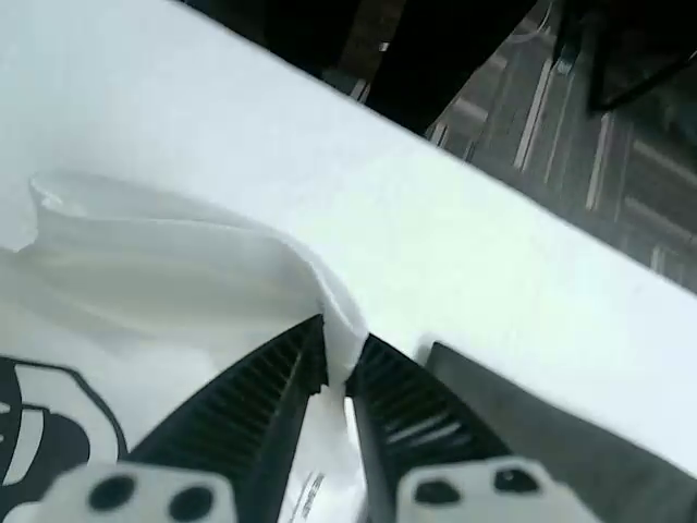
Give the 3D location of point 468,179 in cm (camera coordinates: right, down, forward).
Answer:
(7.8, -5.9, 35.3)

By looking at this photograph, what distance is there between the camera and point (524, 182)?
142.8cm

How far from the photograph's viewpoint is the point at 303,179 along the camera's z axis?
12.23 inches

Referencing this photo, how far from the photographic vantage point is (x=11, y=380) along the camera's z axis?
0.223 m

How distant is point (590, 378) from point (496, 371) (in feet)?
0.228

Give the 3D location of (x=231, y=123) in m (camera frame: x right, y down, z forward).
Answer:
(-0.081, -0.087, 0.310)

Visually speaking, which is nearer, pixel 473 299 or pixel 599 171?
pixel 473 299

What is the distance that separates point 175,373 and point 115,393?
0.093ft

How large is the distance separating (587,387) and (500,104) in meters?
1.364

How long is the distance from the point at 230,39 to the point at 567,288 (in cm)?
28.7

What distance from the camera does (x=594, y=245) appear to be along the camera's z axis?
1.197ft

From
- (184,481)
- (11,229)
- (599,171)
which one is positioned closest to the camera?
(184,481)

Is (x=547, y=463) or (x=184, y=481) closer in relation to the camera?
(x=184, y=481)

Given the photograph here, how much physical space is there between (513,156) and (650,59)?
30.25 inches

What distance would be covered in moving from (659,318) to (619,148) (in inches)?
57.96

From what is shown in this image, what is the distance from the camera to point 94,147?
27.6 cm

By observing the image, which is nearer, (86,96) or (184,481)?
(184,481)

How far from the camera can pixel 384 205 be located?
32.2 centimetres

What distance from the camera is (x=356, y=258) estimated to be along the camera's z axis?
11.85 inches

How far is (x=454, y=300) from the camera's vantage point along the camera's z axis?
311mm

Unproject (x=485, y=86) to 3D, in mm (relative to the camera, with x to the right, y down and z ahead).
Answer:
(387, -544, 1529)

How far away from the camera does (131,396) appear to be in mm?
237

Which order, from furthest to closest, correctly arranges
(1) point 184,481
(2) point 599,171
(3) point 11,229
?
(2) point 599,171
(3) point 11,229
(1) point 184,481
